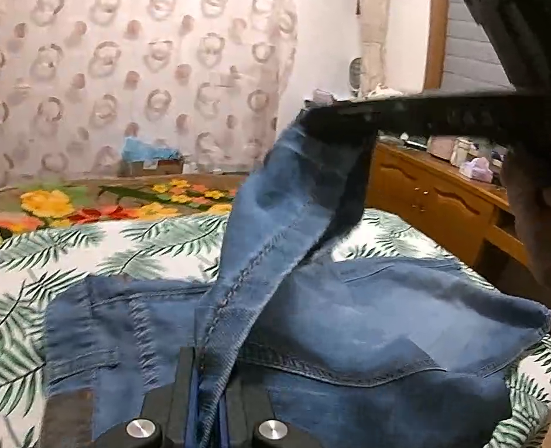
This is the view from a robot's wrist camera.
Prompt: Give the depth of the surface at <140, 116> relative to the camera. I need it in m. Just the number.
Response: 1.94

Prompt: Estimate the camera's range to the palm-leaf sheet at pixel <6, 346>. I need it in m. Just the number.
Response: 0.23

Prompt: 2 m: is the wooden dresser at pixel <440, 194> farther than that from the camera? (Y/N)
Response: N

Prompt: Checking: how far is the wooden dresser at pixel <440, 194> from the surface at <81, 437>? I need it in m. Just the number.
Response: 1.65

